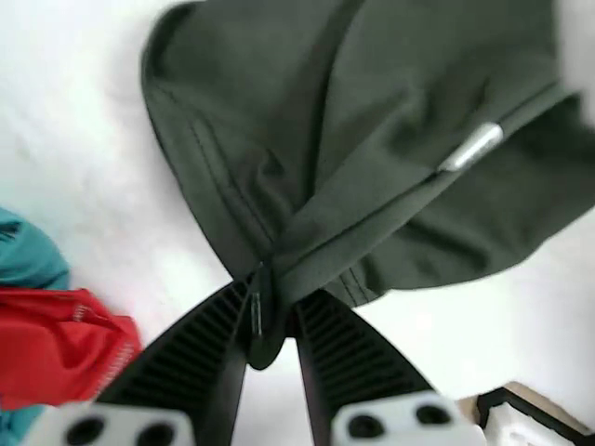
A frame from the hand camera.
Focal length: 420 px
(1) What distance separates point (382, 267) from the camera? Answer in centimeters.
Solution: 18.8 cm
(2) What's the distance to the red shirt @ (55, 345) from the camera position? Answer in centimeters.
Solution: 18.7 cm
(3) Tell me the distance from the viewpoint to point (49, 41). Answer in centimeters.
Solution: 17.6 cm
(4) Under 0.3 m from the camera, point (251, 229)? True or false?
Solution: True
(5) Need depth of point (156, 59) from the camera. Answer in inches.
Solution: 6.7 in
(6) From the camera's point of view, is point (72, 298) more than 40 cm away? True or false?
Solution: False
